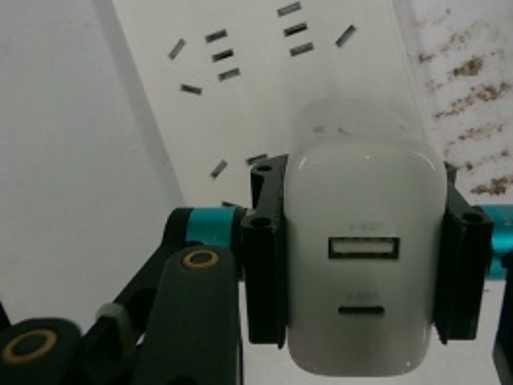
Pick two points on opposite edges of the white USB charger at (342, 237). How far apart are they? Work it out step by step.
True size ≈ 3.0 cm
Opposite edges: (287, 234), (439, 243)
Apparent size = √((439 - 287)² + (243 - 234)²) = 152 px
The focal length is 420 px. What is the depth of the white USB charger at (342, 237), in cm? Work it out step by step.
Depth = focal length · true size / apparent size = 420 · 3.0 / 152 = 8.3 cm
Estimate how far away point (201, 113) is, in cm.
14.2
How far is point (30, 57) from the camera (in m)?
0.180
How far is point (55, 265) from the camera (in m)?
0.200
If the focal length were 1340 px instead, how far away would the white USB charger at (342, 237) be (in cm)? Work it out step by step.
Depth = focal length · true size / apparent size = 1340 · 3.0 / 152 = 26.4 cm
